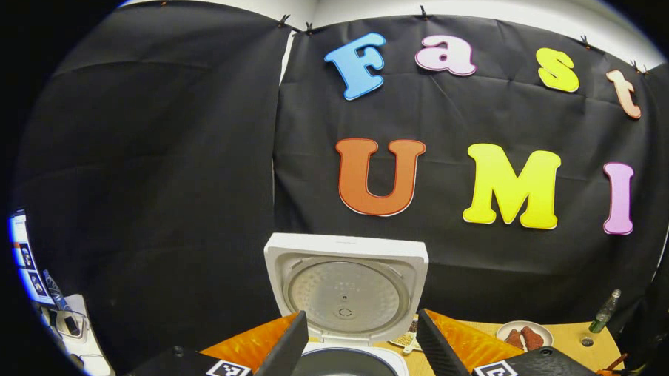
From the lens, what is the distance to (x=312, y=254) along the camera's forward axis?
301 mm

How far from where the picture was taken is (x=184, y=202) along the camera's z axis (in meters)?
0.662

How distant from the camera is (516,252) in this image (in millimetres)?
562

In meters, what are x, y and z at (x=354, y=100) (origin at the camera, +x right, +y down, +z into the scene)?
(0.065, -0.379, 0.839)

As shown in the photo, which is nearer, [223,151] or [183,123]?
[183,123]

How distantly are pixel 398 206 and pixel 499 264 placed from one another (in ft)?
1.349

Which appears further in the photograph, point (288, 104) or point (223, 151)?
point (288, 104)

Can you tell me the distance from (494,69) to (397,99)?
394 mm

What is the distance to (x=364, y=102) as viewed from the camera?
823mm

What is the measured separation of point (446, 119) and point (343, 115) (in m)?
0.374

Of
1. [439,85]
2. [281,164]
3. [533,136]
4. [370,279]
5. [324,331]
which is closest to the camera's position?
[370,279]

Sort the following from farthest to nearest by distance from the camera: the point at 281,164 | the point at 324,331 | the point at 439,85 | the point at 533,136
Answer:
the point at 281,164 → the point at 439,85 → the point at 533,136 → the point at 324,331

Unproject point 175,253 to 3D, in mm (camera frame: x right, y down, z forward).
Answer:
(-538, 219, 626)

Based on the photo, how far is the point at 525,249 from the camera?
0.548 metres

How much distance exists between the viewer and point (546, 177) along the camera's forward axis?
52.7cm

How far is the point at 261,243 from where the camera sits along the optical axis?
34.04 inches

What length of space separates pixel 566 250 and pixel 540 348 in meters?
0.784

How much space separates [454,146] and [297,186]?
58.1cm

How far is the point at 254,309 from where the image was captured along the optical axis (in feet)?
2.656

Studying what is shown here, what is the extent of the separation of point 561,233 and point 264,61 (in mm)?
1324

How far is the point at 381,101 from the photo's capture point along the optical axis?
31.29 inches

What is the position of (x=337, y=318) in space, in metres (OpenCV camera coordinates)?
(-0.004, 0.244, 0.337)

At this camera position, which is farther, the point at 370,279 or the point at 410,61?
the point at 410,61
